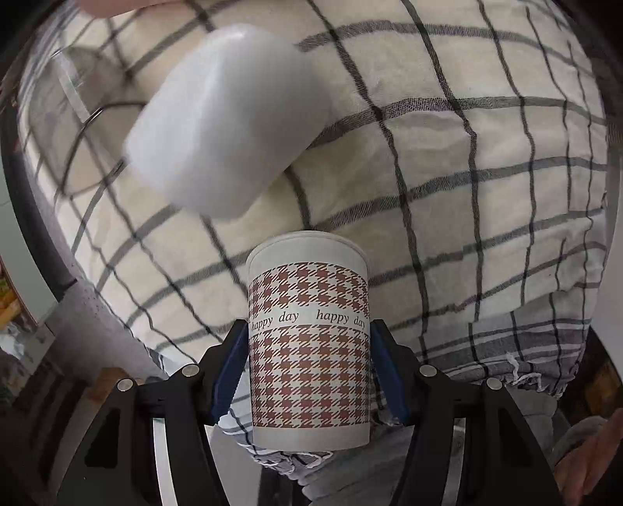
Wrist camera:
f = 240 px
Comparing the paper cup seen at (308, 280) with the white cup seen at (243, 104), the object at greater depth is the paper cup.
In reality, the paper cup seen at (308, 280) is 0.052 meters wide.
